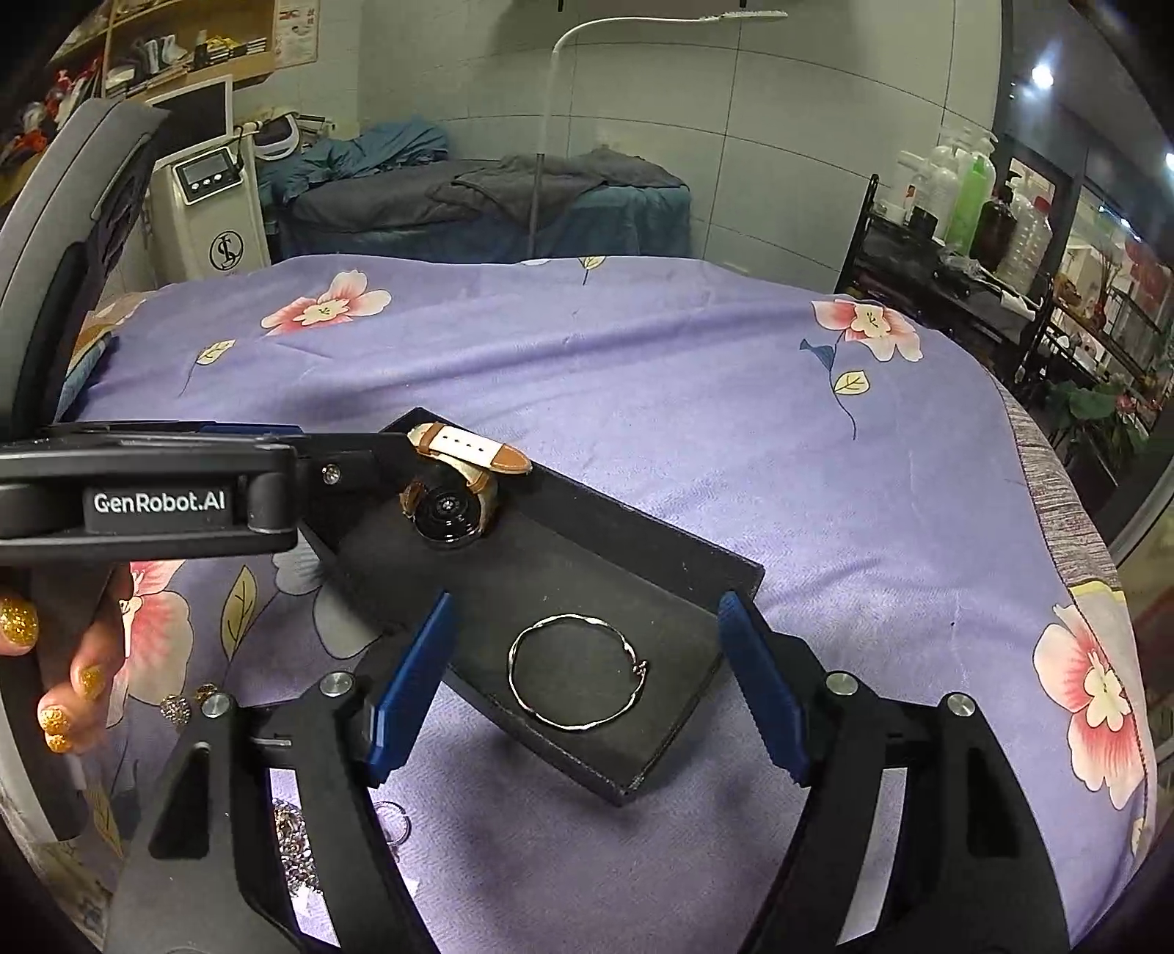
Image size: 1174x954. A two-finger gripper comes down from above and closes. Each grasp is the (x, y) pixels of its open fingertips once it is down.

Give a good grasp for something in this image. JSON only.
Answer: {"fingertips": [[605, 736], [625, 835]]}

